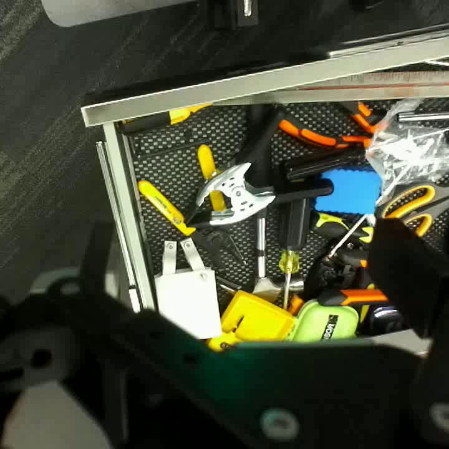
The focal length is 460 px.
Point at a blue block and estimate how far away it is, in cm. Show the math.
Pixel: (353, 198)
Endpoints: (347, 212), (349, 169)
Apparent size = sqrt((349 - 347)^2 + (212 - 169)^2) = 43 px
True size ≈ 4.8 cm
Distance = focal length * true size / apparent size = 460 * 4.8 / 43 = 51.3 cm
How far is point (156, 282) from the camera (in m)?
0.50
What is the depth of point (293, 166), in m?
0.49
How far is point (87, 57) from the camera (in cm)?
121.7
